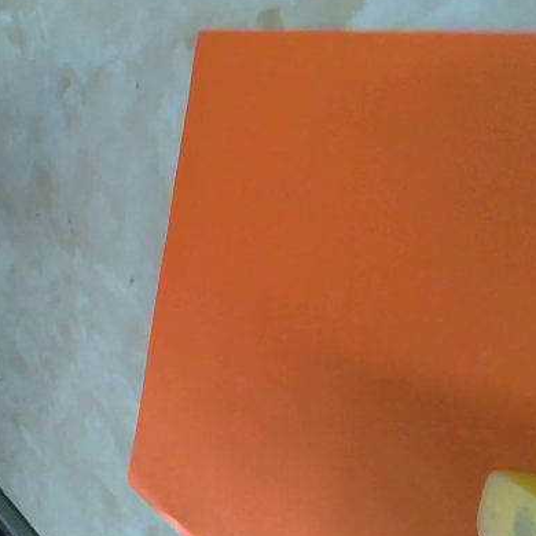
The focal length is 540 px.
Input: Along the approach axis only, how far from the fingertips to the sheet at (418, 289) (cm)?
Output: 6.2
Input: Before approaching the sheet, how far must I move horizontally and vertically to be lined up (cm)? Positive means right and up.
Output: (5.5, 1.1)
